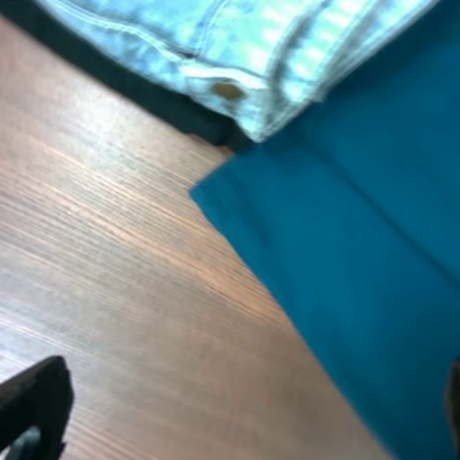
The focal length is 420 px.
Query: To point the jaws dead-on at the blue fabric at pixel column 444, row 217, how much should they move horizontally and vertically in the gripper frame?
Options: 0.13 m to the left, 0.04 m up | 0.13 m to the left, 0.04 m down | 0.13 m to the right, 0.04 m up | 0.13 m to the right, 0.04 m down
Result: 0.13 m to the right, 0.04 m down
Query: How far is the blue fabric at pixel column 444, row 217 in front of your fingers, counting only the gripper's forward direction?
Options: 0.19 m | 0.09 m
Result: 0.19 m
